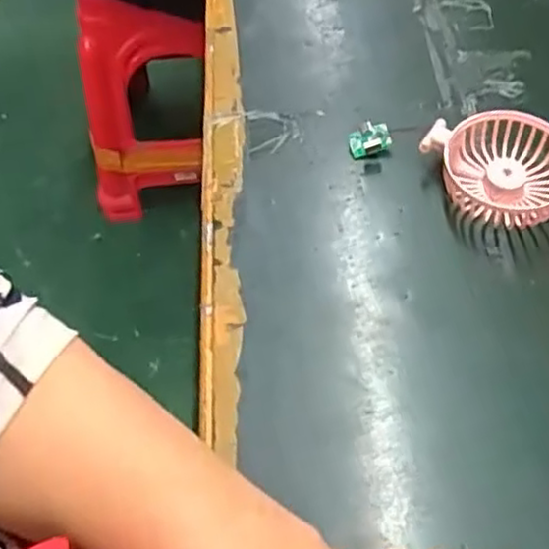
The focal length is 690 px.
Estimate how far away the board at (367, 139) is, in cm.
51.7
